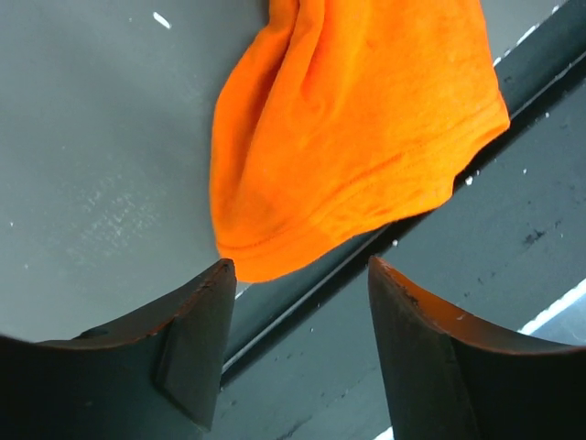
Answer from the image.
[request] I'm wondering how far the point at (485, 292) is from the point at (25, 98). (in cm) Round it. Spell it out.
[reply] twenty-seven centimetres
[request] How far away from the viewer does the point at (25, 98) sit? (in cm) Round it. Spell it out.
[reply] fifteen centimetres
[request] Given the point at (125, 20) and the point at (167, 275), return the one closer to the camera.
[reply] the point at (125, 20)
